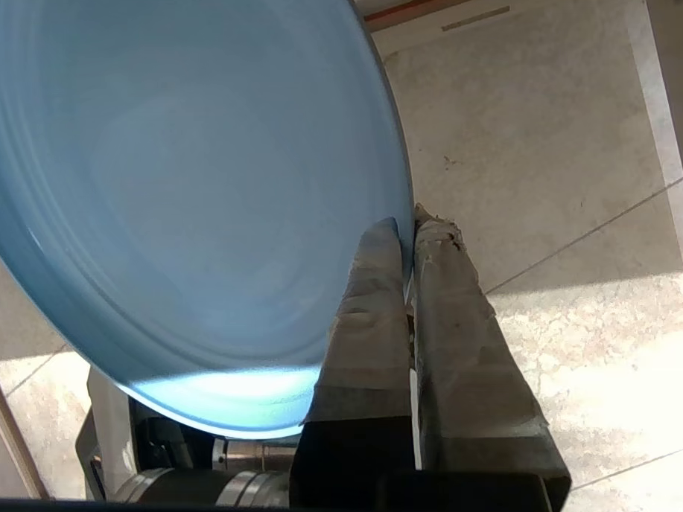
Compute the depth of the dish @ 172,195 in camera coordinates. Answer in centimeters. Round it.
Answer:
~20 centimeters.
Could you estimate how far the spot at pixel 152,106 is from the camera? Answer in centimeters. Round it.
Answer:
~18 centimeters.
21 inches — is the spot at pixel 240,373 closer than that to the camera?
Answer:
Yes.
